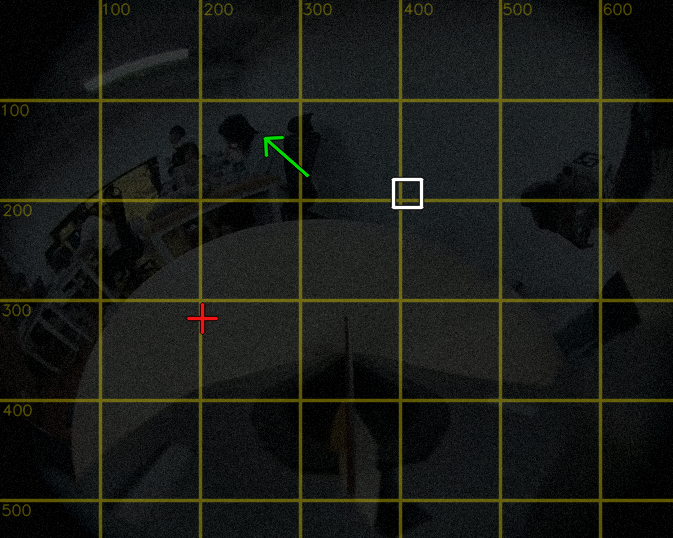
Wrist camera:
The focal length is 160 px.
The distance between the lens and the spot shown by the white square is 108.9cm.
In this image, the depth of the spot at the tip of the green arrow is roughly 82.3cm.
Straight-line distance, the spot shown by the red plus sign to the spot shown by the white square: 133.9cm.
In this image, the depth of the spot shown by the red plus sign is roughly 18.4cm.
